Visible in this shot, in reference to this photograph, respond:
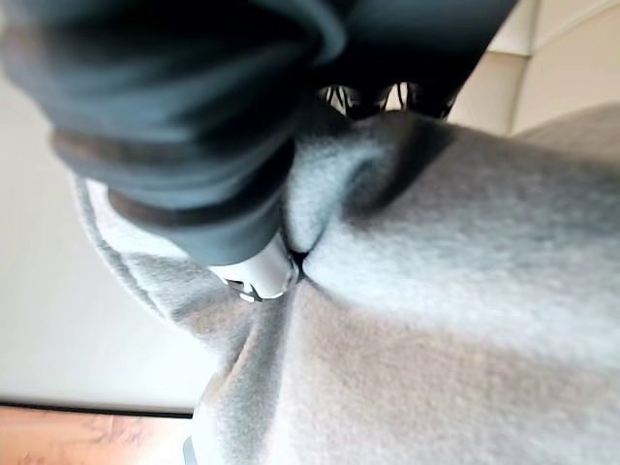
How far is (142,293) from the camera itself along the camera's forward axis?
0.107m

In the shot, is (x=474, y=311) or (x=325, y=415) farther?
(x=325, y=415)

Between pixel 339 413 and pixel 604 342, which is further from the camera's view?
pixel 339 413

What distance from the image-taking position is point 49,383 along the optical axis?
2.922 ft

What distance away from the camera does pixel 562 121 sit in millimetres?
79

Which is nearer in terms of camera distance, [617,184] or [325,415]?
[617,184]

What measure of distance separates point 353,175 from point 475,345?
59 millimetres

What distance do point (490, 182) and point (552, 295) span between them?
0.102ft

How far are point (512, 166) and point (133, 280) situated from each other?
0.116 metres

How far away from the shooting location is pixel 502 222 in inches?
2.99

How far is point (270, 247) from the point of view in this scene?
96mm

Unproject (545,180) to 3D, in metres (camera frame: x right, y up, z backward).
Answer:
(0.059, 0.016, -0.073)

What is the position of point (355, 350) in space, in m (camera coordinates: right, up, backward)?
(0.020, -0.035, -0.104)

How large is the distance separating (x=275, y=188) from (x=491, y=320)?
0.067m

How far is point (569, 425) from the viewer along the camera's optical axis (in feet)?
0.260

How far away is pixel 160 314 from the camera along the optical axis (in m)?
0.112

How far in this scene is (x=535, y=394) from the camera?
0.081 metres
